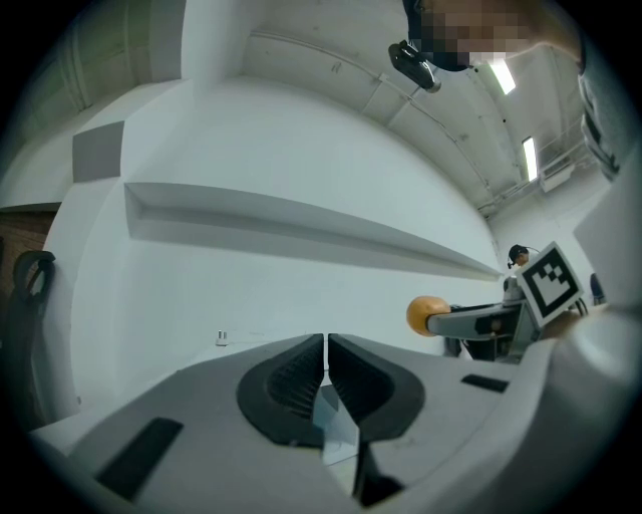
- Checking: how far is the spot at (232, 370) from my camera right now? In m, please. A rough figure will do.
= 0.05
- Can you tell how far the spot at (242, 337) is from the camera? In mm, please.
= 435
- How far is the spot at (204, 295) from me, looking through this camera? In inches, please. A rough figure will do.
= 17
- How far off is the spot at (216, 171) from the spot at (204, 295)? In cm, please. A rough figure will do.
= 43
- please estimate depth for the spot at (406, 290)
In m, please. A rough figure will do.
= 0.81
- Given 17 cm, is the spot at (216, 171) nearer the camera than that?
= no
